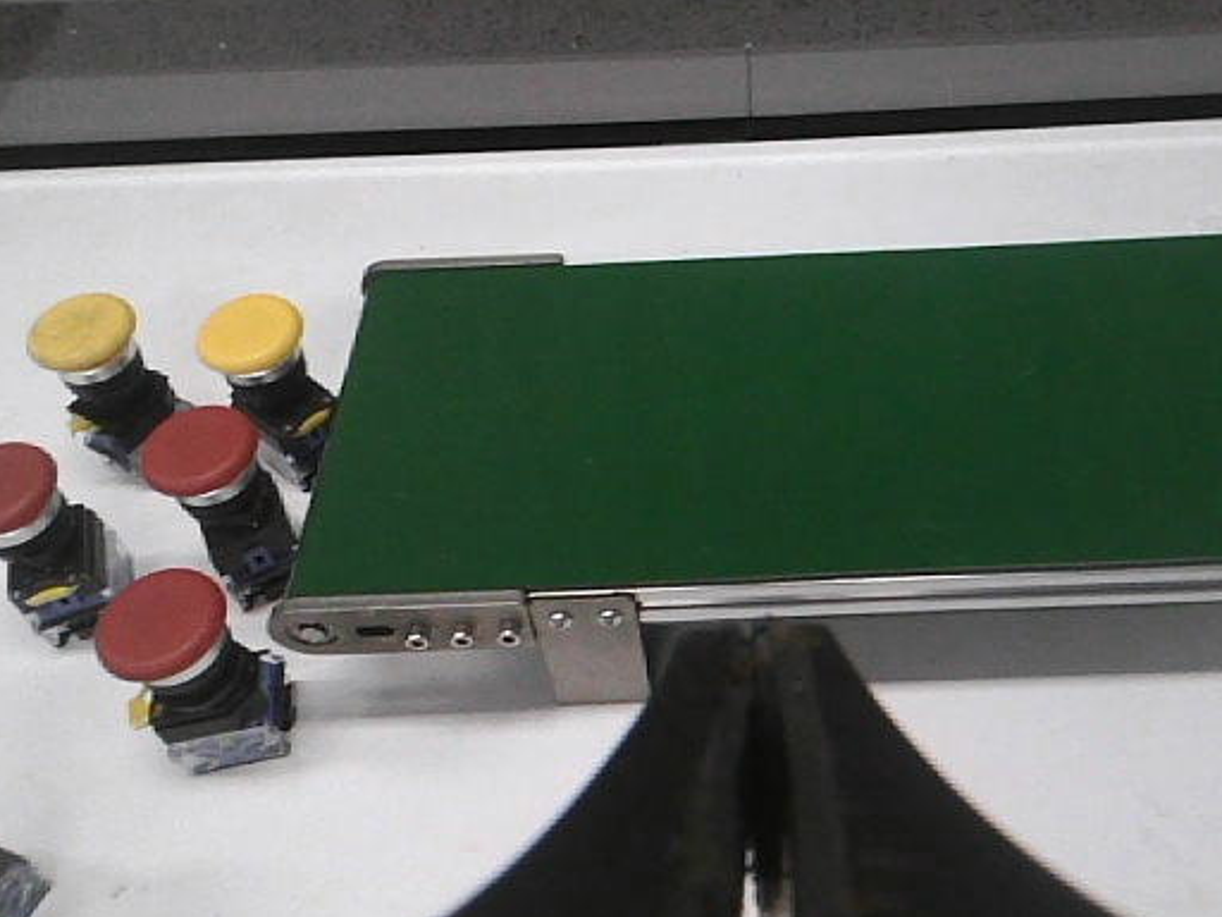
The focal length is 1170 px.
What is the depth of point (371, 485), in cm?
39.5
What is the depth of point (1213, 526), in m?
0.37
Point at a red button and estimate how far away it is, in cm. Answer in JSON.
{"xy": [163, 622], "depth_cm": 35.7}
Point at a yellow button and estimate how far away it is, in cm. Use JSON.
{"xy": [84, 333], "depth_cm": 43.5}
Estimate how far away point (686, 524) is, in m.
0.38
